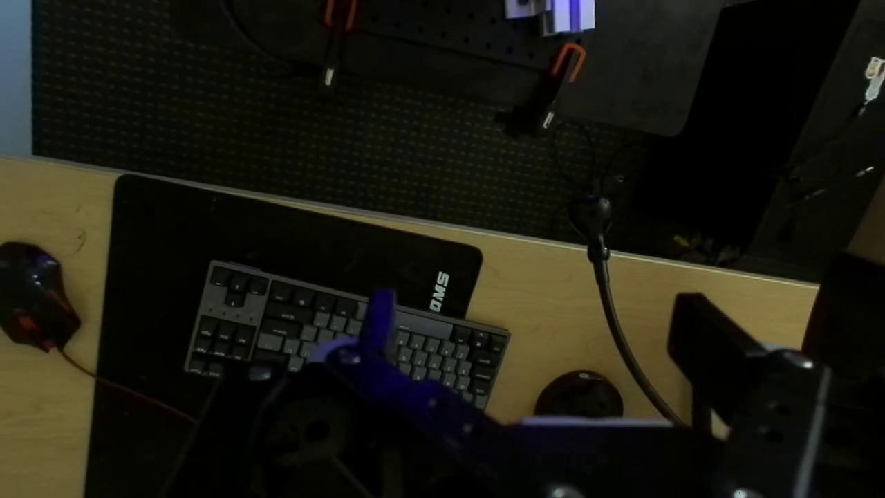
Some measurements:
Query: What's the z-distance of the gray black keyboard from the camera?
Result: 55.9 cm
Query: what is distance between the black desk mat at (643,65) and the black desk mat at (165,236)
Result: 59.2 cm
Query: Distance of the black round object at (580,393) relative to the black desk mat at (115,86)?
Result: 111.6 cm
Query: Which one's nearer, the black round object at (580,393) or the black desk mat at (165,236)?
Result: The black desk mat
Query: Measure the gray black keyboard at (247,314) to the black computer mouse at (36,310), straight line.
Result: 20.1 cm
